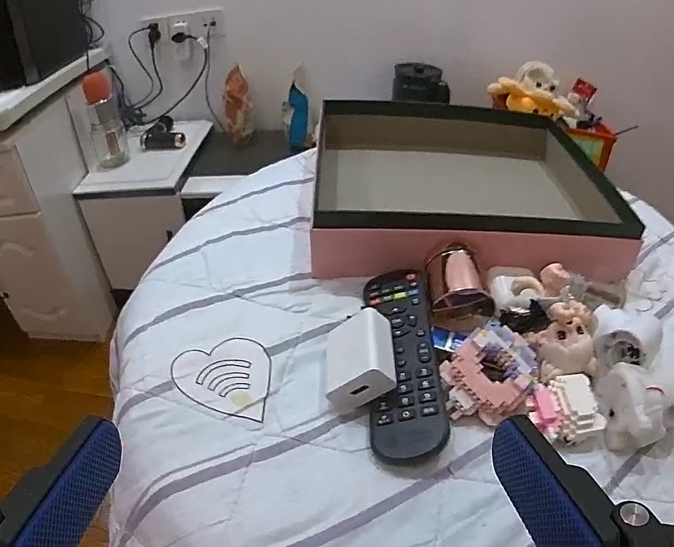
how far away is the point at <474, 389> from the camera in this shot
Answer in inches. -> 10
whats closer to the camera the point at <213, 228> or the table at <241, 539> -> table at <241, 539>
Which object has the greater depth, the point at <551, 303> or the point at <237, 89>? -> point at <237, 89>
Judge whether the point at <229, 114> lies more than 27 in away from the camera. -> yes
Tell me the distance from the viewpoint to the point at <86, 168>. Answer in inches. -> 42
